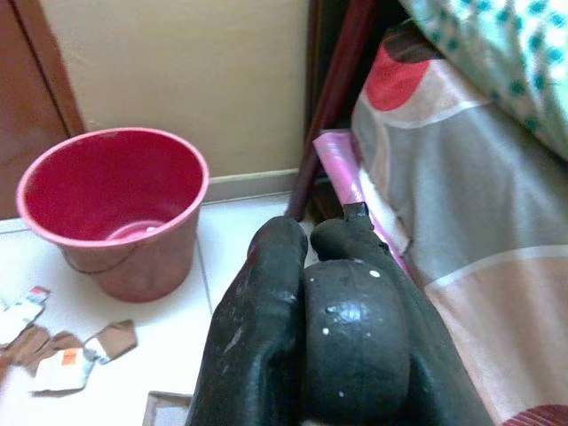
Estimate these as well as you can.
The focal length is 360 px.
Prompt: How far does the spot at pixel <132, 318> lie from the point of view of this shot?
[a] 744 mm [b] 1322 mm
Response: a

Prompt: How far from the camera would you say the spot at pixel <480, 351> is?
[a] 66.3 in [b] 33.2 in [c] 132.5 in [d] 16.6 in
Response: d

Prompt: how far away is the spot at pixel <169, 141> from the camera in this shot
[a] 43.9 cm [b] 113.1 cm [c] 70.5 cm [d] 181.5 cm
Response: c

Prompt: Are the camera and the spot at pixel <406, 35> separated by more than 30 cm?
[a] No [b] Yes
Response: b

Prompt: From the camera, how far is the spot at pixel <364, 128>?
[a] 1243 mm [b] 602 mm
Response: b

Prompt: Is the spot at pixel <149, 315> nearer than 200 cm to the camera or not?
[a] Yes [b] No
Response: a

